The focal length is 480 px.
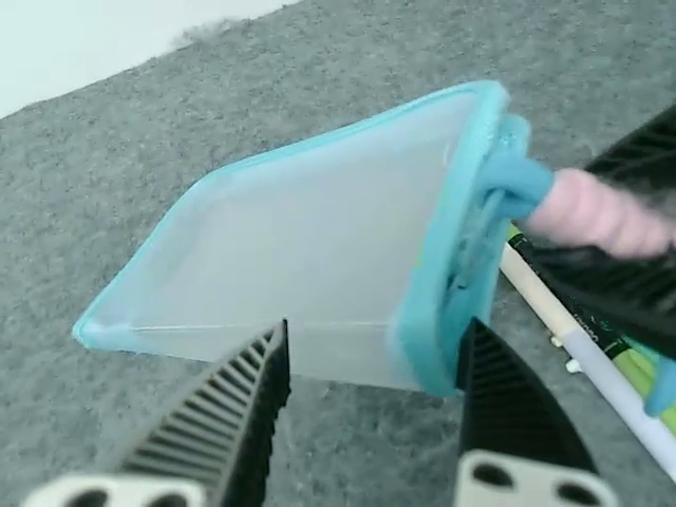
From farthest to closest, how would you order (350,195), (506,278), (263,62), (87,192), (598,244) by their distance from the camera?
1. (263,62)
2. (87,192)
3. (506,278)
4. (350,195)
5. (598,244)

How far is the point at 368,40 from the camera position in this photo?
37.9 centimetres

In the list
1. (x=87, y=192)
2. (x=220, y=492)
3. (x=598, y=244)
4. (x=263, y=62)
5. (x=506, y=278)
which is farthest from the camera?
(x=263, y=62)

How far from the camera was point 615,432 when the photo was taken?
0.204 metres

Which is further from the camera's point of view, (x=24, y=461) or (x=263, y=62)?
(x=263, y=62)

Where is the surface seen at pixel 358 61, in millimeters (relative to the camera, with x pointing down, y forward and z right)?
(-148, 367, 17)

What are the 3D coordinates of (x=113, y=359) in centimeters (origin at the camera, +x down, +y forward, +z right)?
(5.7, 26.0, -12.1)

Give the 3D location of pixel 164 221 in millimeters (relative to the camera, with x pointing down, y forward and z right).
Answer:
(-20, 282, -102)

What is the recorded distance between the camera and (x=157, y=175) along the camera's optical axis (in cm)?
33.3

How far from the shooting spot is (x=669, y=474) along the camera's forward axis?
0.632 feet

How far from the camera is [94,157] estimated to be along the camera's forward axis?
1.160 feet

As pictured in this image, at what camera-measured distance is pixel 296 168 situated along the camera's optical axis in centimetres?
26.5

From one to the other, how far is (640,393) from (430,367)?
0.455 feet

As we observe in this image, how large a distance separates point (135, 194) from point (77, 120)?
0.360 feet

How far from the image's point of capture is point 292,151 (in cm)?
27.3

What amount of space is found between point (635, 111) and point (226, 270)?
26.6 cm

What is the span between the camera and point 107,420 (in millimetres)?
242

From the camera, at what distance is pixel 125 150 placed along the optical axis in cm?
35.3

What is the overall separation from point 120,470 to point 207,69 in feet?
1.224

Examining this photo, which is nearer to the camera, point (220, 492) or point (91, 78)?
point (220, 492)

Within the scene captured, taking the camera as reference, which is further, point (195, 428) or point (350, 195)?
point (350, 195)

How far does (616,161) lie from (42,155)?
0.390 meters

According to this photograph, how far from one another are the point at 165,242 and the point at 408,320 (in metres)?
0.197
